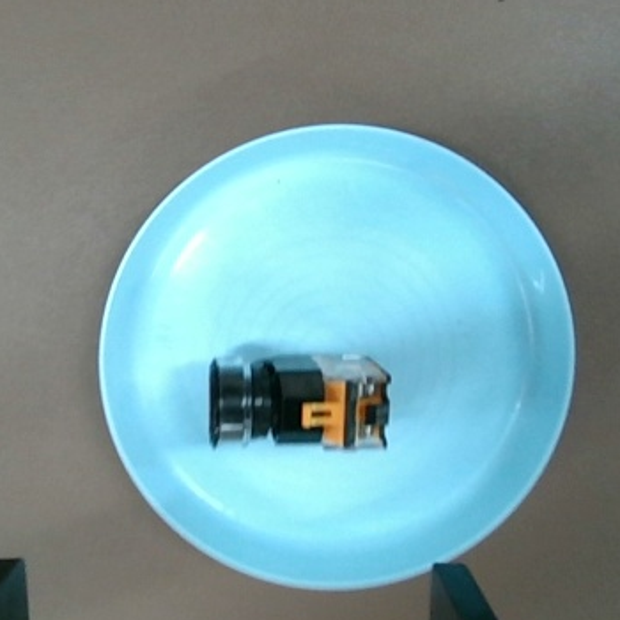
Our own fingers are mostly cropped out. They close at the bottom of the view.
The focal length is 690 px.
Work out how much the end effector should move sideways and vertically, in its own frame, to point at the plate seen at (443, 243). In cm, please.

right: 7.8 cm / up: 9.1 cm

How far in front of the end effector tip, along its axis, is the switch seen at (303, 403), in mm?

88 mm

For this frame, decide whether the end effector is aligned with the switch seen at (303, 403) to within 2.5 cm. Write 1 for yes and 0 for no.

0

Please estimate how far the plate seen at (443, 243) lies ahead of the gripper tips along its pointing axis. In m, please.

0.117 m

